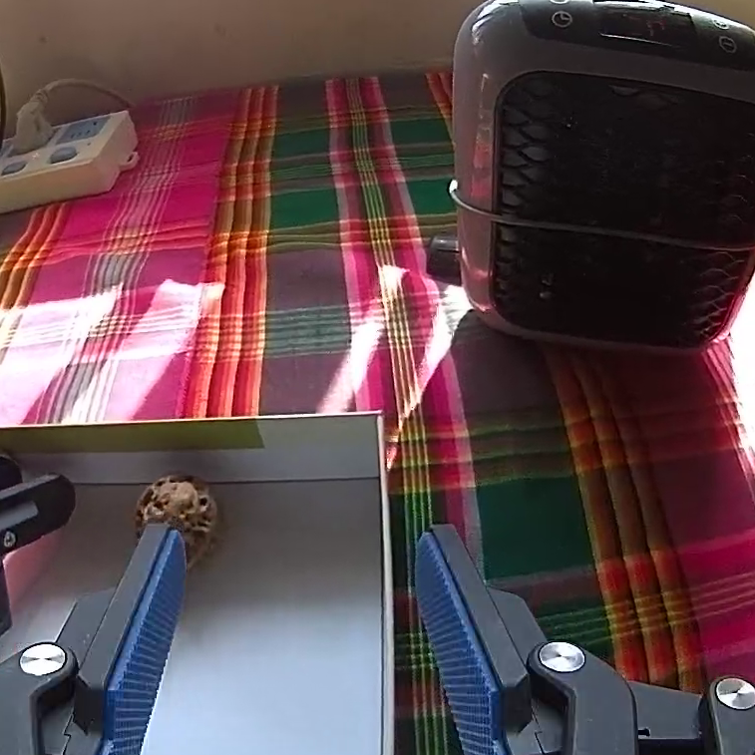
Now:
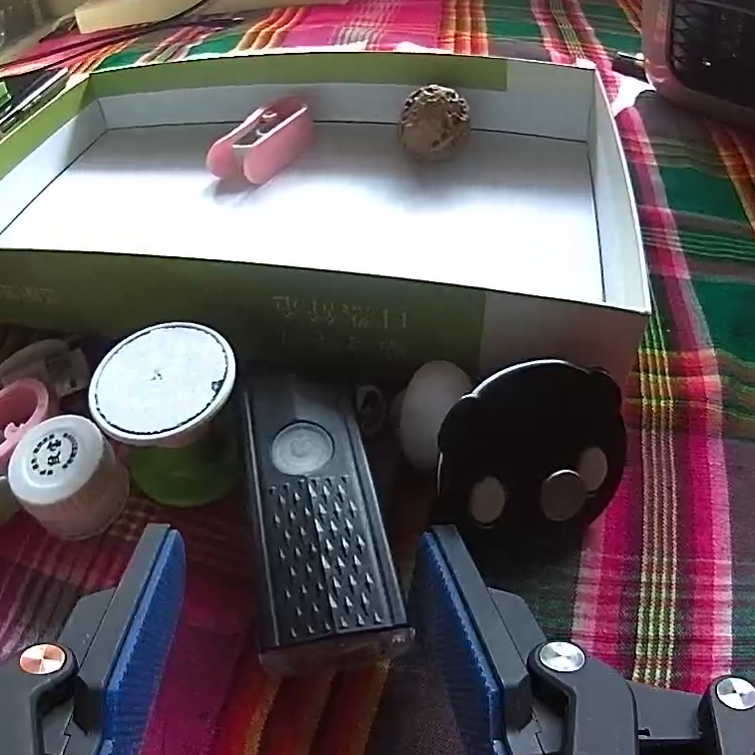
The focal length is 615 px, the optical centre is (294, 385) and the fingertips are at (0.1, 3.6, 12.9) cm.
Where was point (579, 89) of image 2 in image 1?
[360, 434]
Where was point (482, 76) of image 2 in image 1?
[234, 434]
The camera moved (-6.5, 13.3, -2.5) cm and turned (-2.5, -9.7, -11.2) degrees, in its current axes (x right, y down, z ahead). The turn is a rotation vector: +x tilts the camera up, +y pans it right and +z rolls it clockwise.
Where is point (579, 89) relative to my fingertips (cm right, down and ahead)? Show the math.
Same point in image 1: (360, 434)
Lens distortion: too large to triangulate
Depth by eye ≈ 20.6 cm
Right of the camera ≈ 11.4 cm
Down from the camera ≈ -11.8 cm
From the fingertips = (right, down, depth) − fingertips = (11.4, -11.8, 20.6) − (0.1, 3.6, 12.9) = (11.3, -15.4, 7.7) cm
Between the fingers? no
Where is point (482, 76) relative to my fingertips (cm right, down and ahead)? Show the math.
Same point in image 1: (234, 434)
Lens distortion: too large to triangulate
Depth by eye ≈ 21.9 cm
Right of the camera ≈ 7.6 cm
Down from the camera ≈ -12.6 cm
From the fingertips = (right, down, depth) − fingertips = (7.6, -12.6, 21.9) − (0.1, 3.6, 12.9) = (7.5, -16.2, 9.0) cm
Between the fingers? no
